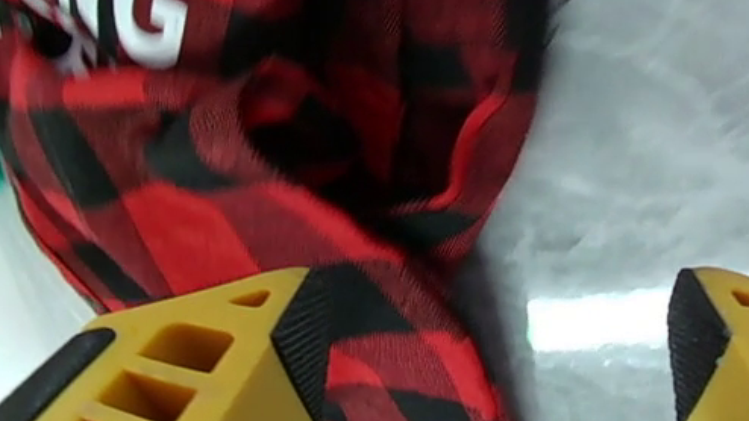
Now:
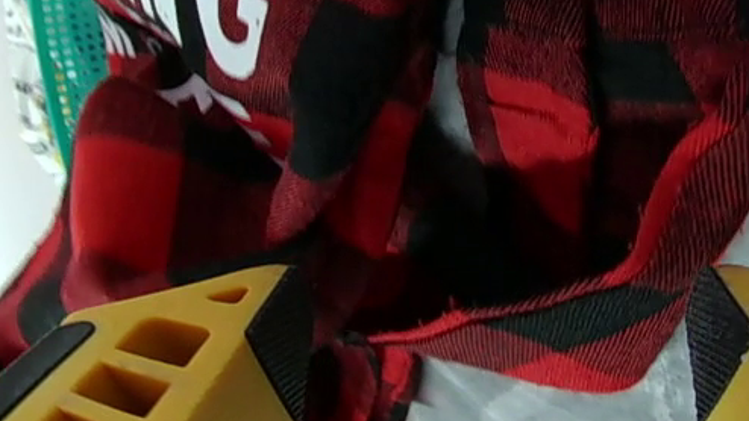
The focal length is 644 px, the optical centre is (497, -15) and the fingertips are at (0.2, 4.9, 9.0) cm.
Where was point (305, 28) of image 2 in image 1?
[220, 32]
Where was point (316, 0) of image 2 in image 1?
[226, 11]
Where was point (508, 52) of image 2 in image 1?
[346, 47]
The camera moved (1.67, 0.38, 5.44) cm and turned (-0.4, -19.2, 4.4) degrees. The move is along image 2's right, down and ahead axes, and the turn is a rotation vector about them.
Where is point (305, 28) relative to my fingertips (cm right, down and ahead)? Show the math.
In image 1: (220, 32)
Lens distortion: too large to triangulate
Estimated depth ≈ 11.8 cm
Right of the camera = (x − centre x) × depth / focal length = (305 − 497) × 11.8 / 644 = -3.5 cm
Down from the camera = (y − centre y) × depth / focal length = (28 − (-15)) × 11.8 / 644 = 0.8 cm
Offset = (right, down, depth) − fingertips = (-3.5, 0.8, 11.8) − (0.2, 4.9, 9.0) = (-3.7, -4.1, 2.8) cm
If I closed now, would that point be between the fingertips? no
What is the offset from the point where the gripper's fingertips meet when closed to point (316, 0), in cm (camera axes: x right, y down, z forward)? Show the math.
In image 1: (226, 11)
Lens distortion: too large to triangulate
Estimated depth ≈ 11.6 cm
Right of the camera = (x − centre x) × depth / focal length = (316 − 497) × 11.6 / 644 = -3.3 cm
Down from the camera = (y − centre y) × depth / focal length = (0 − (-15)) × 11.6 / 644 = 0.3 cm
Offset = (right, down, depth) − fingertips = (-3.3, 0.3, 11.6) − (0.2, 4.9, 9.0) = (-3.5, -4.6, 2.6) cm
If I closed now, would that point be between the fingertips? no
